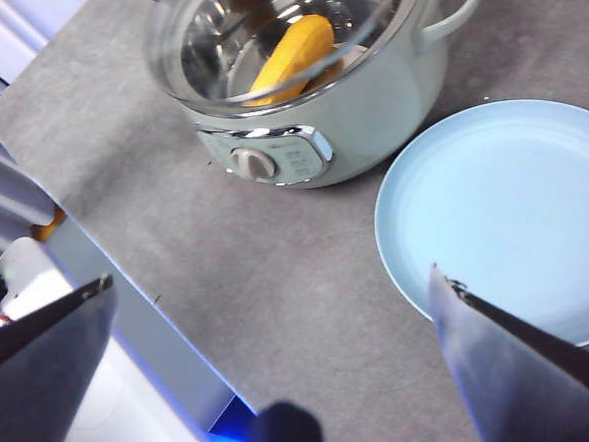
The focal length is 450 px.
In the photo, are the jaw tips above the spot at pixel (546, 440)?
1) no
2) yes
2
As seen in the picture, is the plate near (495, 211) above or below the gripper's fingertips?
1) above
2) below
1
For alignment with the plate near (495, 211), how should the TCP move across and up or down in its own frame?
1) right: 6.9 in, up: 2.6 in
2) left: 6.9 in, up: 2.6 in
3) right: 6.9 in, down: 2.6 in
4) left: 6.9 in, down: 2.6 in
3
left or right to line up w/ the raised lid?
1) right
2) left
2
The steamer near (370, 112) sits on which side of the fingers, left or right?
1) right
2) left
1
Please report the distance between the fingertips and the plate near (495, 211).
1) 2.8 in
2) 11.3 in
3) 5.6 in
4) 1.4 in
2
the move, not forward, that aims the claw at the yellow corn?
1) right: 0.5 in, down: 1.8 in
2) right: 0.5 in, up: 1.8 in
2
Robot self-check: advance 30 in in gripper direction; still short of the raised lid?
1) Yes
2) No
2
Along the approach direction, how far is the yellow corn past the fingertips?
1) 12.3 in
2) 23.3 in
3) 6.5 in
1
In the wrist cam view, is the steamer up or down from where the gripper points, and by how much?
Up: 0.4 in
